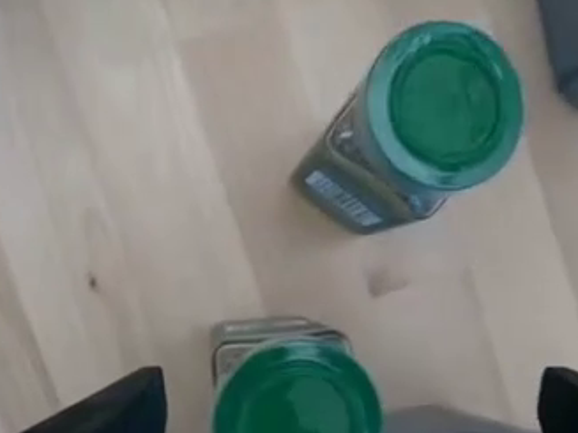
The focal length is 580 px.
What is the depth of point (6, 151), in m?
0.231
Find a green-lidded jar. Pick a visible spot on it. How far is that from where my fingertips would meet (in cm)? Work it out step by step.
Where the fingertips would meet: pixel (361, 397), depth: about 10.9 cm
Green-lidded jar: pixel (421, 133), depth: about 14.8 cm
Forward = object depth - fingertip depth = 14.8 - 10.9 = 3.9 cm
Right of the fingertips: about 1.9 cm
Down from the fingertips: about -6.1 cm
Distance = sqrt(forward^2 + right^2 + down^2) = sqrt(3.9^2 + 1.9^2 + (-6.1)^2) = 7.5 cm
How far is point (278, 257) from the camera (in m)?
0.251
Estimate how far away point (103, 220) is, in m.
0.238
